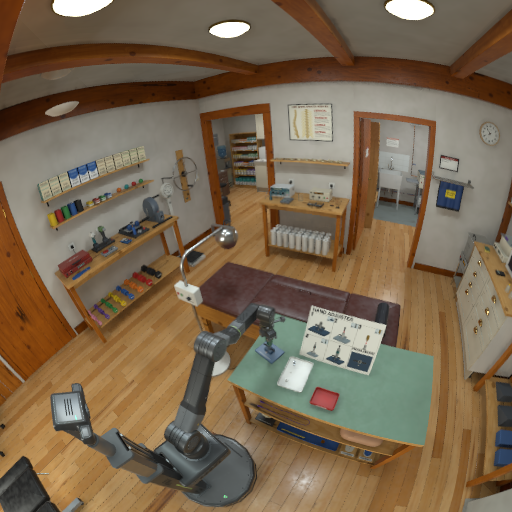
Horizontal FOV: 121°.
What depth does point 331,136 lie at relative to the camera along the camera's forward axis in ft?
9.280

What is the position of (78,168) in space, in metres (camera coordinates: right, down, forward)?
(-1.936, -0.954, 2.017)

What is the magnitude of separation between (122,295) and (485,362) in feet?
13.514

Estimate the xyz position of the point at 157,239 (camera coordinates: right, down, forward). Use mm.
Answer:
(-1514, -254, 3501)

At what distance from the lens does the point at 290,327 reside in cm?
148.4

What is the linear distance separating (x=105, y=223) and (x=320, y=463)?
337.9 cm

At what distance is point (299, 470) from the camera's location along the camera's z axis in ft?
4.053

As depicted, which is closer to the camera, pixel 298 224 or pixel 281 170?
pixel 281 170

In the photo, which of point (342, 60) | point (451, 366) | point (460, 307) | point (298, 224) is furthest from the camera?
point (298, 224)

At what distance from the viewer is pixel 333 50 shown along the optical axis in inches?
63.65

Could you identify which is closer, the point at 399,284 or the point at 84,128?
the point at 84,128

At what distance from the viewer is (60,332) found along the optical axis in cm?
223.0

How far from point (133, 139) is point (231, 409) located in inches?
131.11

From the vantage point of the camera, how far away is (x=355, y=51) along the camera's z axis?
6.029ft

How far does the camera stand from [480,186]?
203.6 cm

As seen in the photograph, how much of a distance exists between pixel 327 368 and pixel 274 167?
9.929ft

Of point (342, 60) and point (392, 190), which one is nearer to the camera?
point (342, 60)

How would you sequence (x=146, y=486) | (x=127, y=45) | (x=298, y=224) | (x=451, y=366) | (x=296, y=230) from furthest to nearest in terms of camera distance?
(x=298, y=224), (x=296, y=230), (x=451, y=366), (x=127, y=45), (x=146, y=486)

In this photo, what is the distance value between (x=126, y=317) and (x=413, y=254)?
4059mm

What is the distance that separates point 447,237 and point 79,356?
5.000 meters

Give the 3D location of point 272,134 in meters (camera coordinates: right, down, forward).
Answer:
(0.241, -1.776, 3.223)

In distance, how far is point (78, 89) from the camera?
68.89 inches

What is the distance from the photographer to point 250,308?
1.148 metres
